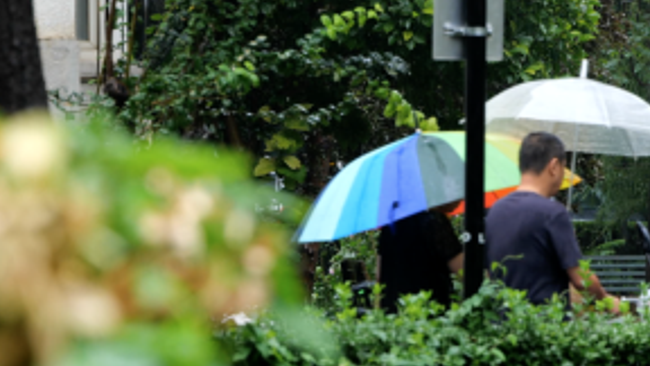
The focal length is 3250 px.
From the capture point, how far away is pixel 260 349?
11526 mm

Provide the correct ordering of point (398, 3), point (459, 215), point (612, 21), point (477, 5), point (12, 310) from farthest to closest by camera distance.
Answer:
point (612, 21) → point (398, 3) → point (459, 215) → point (477, 5) → point (12, 310)

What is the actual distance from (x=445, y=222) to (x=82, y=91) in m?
7.46

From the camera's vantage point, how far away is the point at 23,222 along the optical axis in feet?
10.00

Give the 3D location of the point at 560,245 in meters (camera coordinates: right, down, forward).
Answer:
(1.04, 0.27, 14.24)

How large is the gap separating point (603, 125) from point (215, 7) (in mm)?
2921

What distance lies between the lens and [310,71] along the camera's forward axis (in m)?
24.8

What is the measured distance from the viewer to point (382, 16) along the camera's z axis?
85.2ft

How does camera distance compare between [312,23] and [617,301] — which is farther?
[312,23]

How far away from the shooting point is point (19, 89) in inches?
369

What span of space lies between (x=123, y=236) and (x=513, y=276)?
37.0ft

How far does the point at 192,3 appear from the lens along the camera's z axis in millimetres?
22807

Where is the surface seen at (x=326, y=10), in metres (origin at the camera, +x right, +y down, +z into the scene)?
(0.01, -1.57, 29.50)

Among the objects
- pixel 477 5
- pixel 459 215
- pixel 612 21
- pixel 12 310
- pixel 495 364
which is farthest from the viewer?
pixel 612 21

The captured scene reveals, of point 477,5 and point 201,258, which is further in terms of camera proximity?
point 477,5

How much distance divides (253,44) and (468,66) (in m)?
7.03

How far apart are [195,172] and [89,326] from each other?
0.49 metres

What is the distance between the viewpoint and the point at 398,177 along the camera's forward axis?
16973 millimetres

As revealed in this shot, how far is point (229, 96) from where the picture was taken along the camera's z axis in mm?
21520

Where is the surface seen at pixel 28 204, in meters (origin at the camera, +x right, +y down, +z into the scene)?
(-0.28, 0.02, 3.08)

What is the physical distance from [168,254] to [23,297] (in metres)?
0.39

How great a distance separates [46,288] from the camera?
9.93 feet
